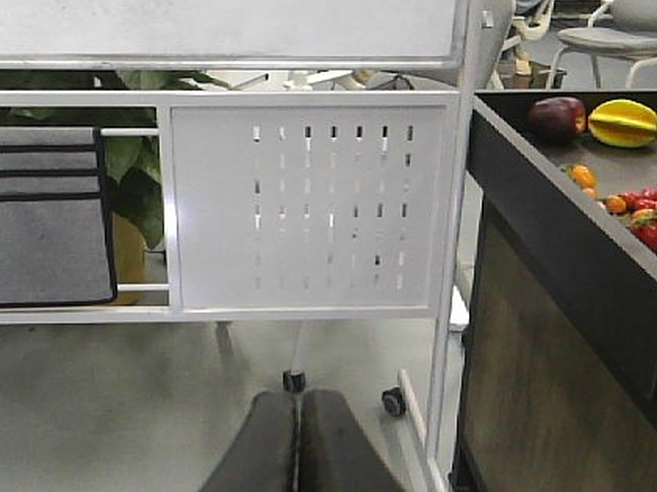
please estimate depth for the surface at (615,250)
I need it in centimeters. Close to 74.6 cm.
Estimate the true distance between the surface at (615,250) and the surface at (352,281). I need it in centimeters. I'd say 61.1 cm.
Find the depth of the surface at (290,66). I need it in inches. It's 45.2 in away.
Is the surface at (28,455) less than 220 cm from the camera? Yes
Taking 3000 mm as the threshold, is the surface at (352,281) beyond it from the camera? No
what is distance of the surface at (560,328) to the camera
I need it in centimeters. Roughly 99.0 cm from the viewpoint.
